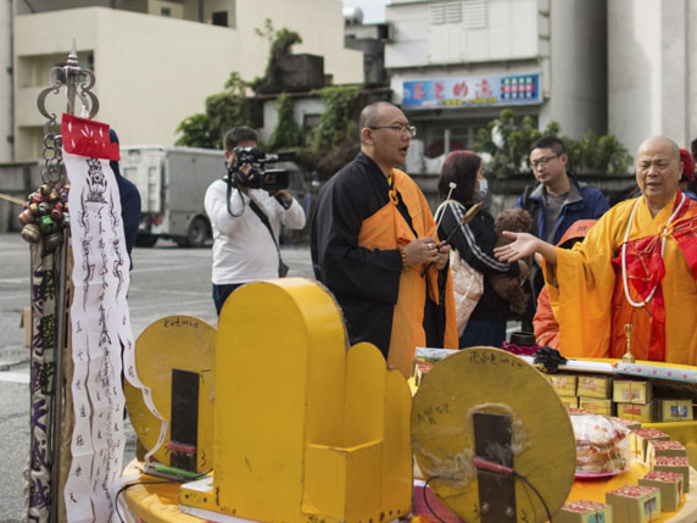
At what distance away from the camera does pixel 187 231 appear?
1038 inches

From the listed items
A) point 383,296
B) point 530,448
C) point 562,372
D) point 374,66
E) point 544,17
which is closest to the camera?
point 530,448

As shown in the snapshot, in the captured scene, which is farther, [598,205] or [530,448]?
[598,205]

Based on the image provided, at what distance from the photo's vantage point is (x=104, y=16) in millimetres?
38869

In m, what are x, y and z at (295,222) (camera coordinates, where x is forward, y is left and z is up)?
(7.52, 0.37, 0.27)

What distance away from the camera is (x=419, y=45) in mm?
29863

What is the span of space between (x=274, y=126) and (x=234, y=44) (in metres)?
11.2

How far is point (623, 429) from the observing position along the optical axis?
3.20m

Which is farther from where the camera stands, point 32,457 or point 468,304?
point 468,304

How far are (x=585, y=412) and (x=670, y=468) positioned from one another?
0.33 metres

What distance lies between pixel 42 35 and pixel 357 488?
41309 millimetres

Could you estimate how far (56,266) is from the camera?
9.67ft

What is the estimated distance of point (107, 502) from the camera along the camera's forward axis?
10.0 feet

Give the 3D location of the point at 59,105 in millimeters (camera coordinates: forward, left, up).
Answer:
(36710, 9944, 5373)

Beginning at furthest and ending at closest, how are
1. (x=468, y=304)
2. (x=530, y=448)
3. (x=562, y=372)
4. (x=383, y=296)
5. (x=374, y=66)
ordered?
(x=374, y=66)
(x=468, y=304)
(x=383, y=296)
(x=562, y=372)
(x=530, y=448)

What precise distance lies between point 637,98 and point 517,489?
2701 cm

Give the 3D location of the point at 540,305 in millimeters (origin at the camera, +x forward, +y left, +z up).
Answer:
(5256, -897, -206)

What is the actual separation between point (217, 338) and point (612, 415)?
1517mm

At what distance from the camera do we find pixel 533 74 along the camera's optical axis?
28652 mm

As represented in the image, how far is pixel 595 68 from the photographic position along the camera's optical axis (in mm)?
31452

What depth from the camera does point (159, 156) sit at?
2597 cm

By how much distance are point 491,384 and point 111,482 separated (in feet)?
3.92

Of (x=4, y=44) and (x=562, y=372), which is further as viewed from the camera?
(x=4, y=44)
